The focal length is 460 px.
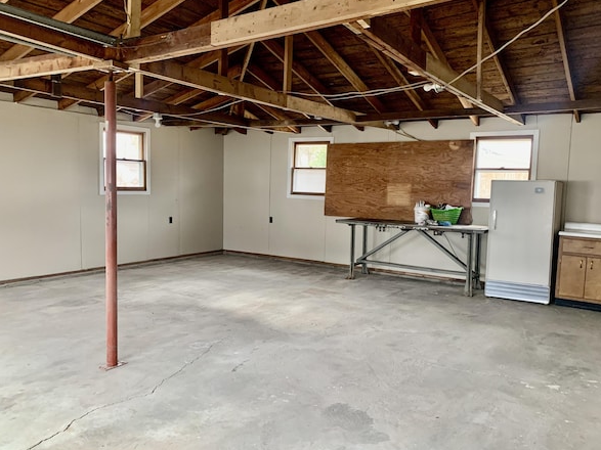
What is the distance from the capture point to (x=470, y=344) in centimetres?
442

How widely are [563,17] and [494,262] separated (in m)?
3.05

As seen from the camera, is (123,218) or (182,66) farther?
(123,218)

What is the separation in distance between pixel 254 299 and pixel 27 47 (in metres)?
3.97

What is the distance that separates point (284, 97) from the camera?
5.60 m

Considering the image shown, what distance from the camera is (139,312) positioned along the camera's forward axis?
5320 millimetres

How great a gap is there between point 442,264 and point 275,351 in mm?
4175

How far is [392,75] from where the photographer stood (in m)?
6.29

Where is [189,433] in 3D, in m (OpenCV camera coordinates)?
(-0.66, 1.25, 2.74)

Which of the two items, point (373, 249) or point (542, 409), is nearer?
point (542, 409)

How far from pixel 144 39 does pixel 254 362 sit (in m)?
2.67

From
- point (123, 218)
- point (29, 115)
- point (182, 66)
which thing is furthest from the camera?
point (123, 218)

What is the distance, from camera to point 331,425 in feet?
9.32

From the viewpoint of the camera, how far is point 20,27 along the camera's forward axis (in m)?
3.01

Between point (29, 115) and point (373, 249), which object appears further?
point (373, 249)

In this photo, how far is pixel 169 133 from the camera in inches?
343

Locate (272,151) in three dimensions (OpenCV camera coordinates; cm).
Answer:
(-55, -147, 925)

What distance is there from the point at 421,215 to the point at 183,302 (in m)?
3.65

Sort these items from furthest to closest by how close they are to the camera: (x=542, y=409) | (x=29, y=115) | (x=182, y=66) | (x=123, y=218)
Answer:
(x=123, y=218)
(x=29, y=115)
(x=182, y=66)
(x=542, y=409)

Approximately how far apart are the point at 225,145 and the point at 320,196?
259 cm

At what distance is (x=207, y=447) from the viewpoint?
2.59 metres

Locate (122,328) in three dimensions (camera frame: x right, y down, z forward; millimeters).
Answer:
(-1813, 1059, 4698)

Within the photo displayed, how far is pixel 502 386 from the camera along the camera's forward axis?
11.4 ft
